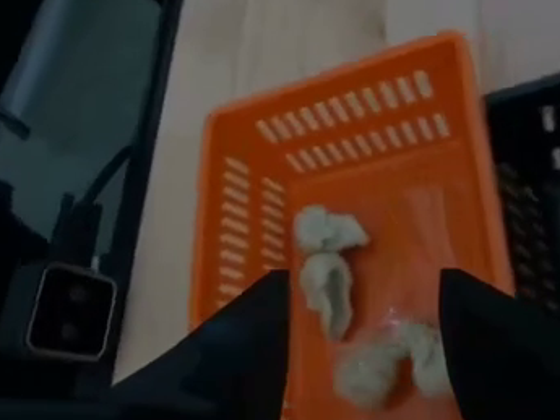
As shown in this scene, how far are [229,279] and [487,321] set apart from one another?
144 mm

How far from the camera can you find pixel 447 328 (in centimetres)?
9.8

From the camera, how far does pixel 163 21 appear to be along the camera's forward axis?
36.4cm

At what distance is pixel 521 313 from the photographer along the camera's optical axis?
80mm

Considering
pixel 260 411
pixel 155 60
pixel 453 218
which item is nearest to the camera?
pixel 260 411

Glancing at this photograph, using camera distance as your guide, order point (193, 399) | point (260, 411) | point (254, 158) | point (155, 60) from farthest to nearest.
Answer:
1. point (155, 60)
2. point (254, 158)
3. point (260, 411)
4. point (193, 399)

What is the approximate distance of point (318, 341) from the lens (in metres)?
0.225

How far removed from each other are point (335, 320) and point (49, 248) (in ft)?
0.524

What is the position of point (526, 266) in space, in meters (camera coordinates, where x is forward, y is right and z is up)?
(0.158, 0.076, -0.017)

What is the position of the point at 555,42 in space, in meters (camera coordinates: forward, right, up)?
(0.215, 0.117, 0.071)

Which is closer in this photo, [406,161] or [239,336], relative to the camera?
[239,336]

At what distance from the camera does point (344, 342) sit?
0.218m

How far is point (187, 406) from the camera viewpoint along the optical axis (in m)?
0.055

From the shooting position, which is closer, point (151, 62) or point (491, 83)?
point (491, 83)

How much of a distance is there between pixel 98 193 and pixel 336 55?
159 mm

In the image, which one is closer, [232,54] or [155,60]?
[232,54]

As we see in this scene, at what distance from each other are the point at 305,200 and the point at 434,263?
0.070m

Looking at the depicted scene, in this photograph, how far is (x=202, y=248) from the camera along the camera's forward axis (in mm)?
205

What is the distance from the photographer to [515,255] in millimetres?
152

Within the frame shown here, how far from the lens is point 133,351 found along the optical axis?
280 mm

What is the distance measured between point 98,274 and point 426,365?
0.575 feet

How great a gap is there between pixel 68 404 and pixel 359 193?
0.210 meters

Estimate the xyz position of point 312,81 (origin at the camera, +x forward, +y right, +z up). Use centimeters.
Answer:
(20.8, 1.3, 5.1)
